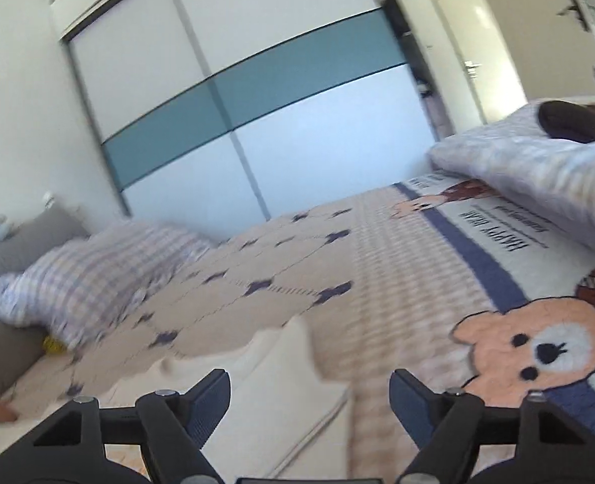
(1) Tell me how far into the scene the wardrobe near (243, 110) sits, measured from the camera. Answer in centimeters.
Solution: 171.2
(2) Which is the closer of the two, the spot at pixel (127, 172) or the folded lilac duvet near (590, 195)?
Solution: folded lilac duvet near (590, 195)
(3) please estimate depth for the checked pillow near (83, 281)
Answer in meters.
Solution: 0.862
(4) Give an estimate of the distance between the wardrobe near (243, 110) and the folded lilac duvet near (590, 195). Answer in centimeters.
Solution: 166.6
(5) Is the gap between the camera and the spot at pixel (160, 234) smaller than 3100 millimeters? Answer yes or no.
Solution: yes
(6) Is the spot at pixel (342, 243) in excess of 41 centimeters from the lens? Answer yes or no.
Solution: yes
